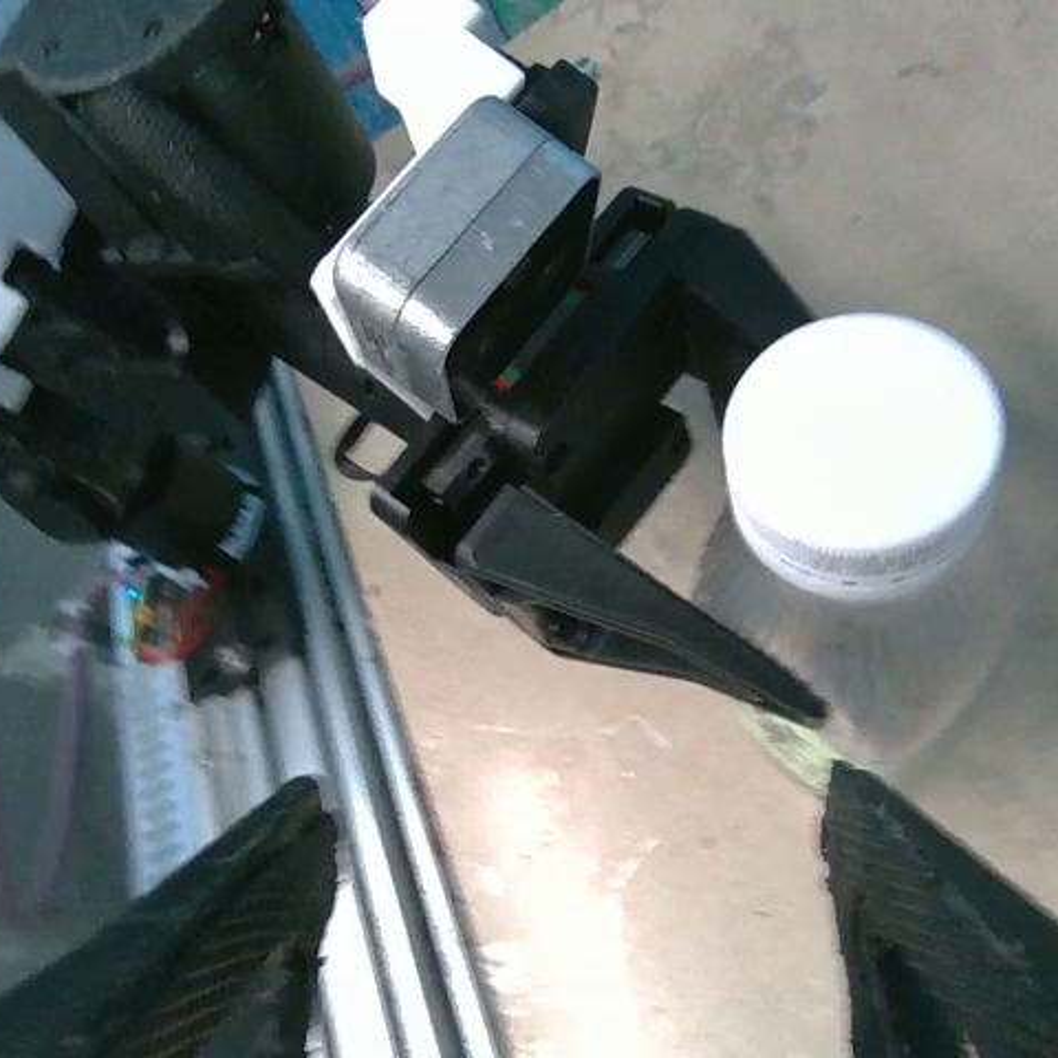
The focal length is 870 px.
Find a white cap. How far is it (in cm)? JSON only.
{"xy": [862, 428], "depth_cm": 12.4}
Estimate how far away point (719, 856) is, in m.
0.301
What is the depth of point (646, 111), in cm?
49.7
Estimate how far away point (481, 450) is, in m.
0.195
